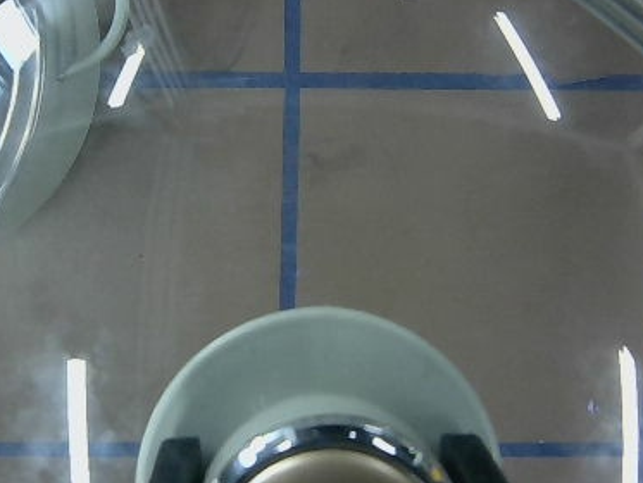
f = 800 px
In this image, the depth of the point at 424,456 is roughly 5.4 inches.
In this image, the depth of the point at 480,299 is roughly 20.2 inches.
In this image, the depth of the point at 612,428 is roughly 21.2 inches.
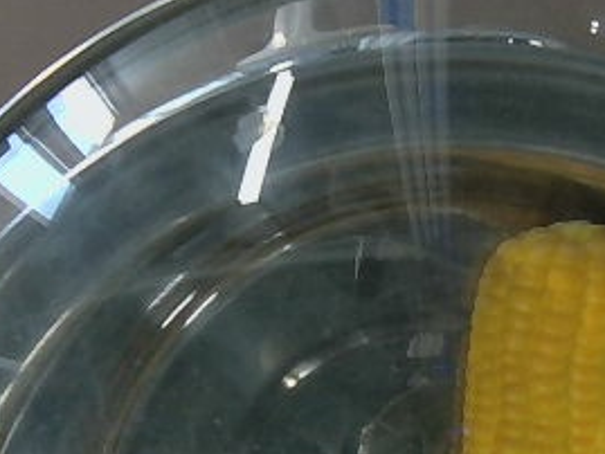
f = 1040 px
In this image, the depth of the point at 248,142 is roughly 8.9 inches.
In this image, the depth of the point at 324,342 is roughly 11.5 inches.
In this image, the depth of the point at 77,91 is roughly 8.0 inches.
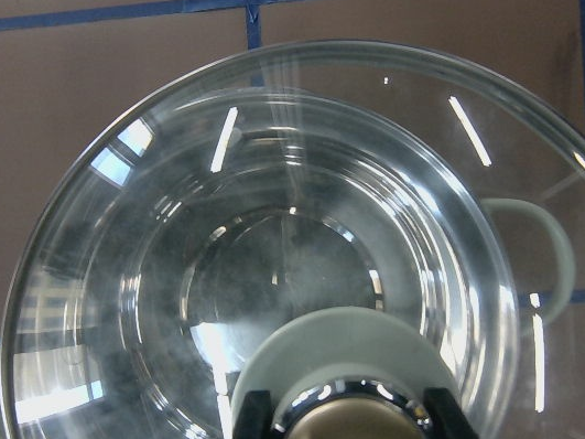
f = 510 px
In this image, the depth of the point at 72,437 is roughly 8.4 inches.
In this image, the depth of the point at 244,329 is roughly 11.6 inches.
In this image, the depth of the point at 242,117 is roughly 8.9 inches.
